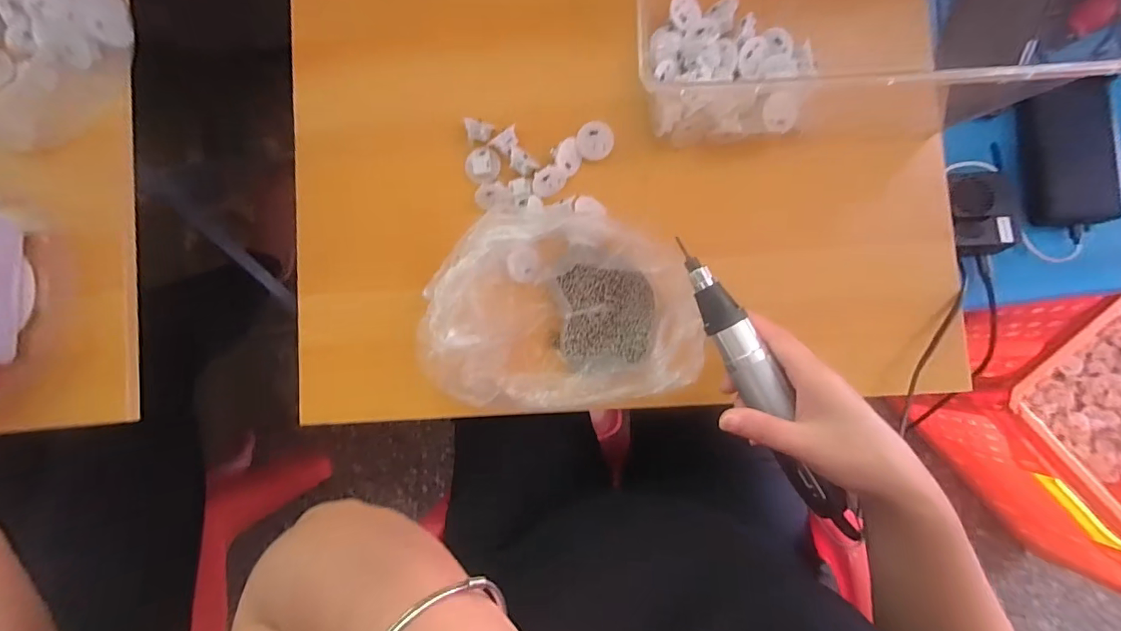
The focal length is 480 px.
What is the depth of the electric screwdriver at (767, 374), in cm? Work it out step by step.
Opposite edges: (679, 240), (845, 536)
Actual size across the view ≈ 23.6 cm
Size in the image = √((845 - 679)² + (536 - 240)²) = 339 px
Distance = focal length · actual size / size in the image = 480 · 23.6 / 339 = 33.4 cm
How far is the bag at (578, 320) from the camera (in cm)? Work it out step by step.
Opposite edges: (418, 336), (705, 336)
Actual size across the view ≈ 23.4 cm
Size in the image = 705 - 418 = 287 px
Distance = focal length · actual size / size in the image = 480 · 23.4 / 287 = 39.1 cm
